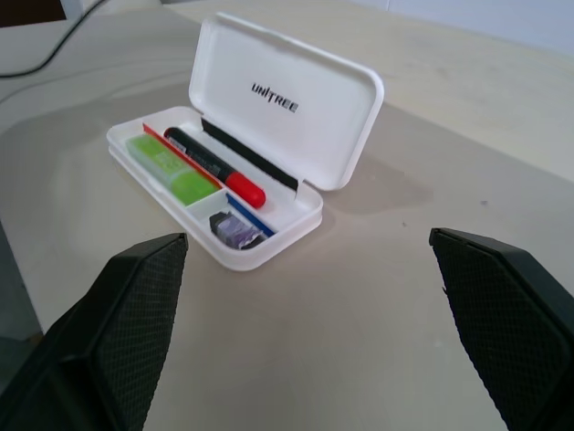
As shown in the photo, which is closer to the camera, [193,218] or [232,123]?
[193,218]

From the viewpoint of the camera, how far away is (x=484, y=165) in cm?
33.6

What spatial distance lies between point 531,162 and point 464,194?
0.350 feet

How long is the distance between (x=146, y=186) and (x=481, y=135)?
0.337 metres

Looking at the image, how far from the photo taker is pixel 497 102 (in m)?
0.446

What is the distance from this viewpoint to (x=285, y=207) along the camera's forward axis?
27.1cm

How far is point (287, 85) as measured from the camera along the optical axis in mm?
274

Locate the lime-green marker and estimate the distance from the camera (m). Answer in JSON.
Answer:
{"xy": [165, 166], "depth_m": 0.277}

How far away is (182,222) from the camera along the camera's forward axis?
24.9 cm

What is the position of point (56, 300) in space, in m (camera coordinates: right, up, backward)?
(-0.133, -0.049, -0.203)

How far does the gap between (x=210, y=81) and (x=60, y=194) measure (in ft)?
0.531

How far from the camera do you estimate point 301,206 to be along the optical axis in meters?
0.273

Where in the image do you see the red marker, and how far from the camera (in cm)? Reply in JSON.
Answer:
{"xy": [213, 168], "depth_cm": 27.8}

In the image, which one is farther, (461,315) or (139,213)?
(139,213)

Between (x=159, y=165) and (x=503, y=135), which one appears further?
(x=503, y=135)

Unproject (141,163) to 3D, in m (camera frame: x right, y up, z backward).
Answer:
(-0.117, 0.042, -0.287)

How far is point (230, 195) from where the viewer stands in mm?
259

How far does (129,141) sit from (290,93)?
143 mm

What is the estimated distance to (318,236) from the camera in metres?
0.254
